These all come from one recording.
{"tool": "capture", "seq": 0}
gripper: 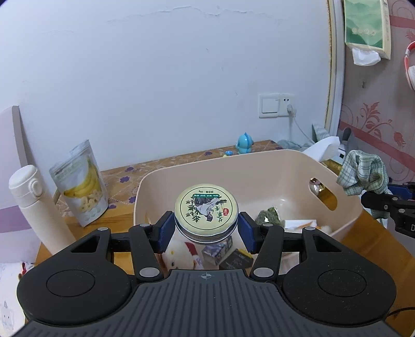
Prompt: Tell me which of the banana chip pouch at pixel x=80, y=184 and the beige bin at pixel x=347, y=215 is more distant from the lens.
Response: banana chip pouch

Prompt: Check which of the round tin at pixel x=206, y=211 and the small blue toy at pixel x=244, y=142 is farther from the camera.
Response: small blue toy

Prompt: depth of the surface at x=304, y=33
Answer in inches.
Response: 21.1

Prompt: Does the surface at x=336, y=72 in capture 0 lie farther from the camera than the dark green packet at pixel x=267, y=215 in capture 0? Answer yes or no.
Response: yes

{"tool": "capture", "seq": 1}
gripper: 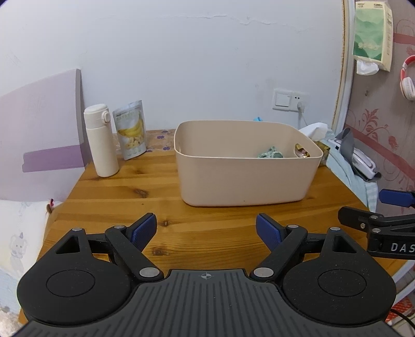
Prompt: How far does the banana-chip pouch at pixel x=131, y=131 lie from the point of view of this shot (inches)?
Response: 20.5

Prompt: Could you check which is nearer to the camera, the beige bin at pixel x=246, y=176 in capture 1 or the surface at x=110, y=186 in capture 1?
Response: beige bin at pixel x=246, y=176 in capture 1

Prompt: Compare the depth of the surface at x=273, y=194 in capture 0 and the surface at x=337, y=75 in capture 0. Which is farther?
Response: surface at x=337, y=75 in capture 0

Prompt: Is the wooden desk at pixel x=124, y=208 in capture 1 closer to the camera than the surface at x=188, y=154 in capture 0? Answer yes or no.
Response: yes

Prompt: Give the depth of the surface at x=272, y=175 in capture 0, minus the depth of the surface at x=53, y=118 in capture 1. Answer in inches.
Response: -7.5

